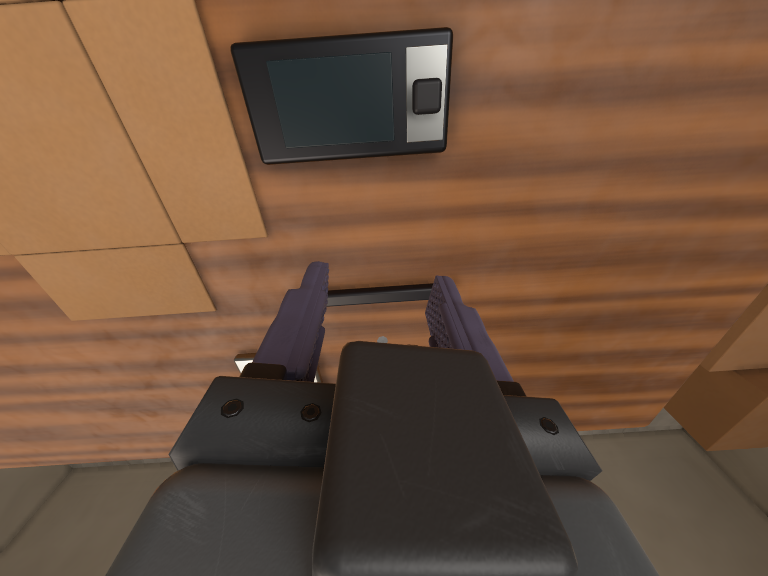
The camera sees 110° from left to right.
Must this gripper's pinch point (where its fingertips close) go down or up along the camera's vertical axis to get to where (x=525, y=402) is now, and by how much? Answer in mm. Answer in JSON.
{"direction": "down", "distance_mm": 31}

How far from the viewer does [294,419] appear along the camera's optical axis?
6.2 centimetres

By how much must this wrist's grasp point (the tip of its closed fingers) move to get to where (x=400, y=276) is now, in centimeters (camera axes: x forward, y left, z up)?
(15.9, -2.2, 1.4)

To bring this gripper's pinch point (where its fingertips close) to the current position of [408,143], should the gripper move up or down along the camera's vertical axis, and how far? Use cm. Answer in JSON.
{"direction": "up", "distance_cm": 12.1}

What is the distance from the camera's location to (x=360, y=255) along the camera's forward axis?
0.300 metres

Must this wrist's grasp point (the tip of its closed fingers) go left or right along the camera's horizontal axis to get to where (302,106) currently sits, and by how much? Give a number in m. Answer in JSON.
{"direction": "left", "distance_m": 0.060}

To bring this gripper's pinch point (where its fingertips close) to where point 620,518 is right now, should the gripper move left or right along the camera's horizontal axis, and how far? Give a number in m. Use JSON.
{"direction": "right", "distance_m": 0.050}

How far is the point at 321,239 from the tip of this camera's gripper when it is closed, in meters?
0.155

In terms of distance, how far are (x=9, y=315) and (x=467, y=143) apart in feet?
1.853

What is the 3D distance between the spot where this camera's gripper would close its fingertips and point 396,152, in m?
0.136

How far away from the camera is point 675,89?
0.227 m

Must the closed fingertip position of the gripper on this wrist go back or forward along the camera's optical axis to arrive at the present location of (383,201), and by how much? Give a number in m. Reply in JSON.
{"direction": "forward", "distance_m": 0.111}

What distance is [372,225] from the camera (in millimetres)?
282

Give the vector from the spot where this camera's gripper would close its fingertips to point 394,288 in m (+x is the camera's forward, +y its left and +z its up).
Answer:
(0.157, -0.015, 0.000)

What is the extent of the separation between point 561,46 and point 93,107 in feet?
1.225

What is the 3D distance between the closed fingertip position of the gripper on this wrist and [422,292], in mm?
162

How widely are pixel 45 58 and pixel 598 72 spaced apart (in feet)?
1.395

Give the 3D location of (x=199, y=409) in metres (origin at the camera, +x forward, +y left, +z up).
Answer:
(0.061, 0.042, -0.027)

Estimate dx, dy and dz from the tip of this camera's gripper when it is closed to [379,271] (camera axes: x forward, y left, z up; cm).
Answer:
(15.4, 0.3, 2.0)

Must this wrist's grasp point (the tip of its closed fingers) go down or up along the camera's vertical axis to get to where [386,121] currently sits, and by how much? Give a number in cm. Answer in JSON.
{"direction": "up", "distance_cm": 13.3}
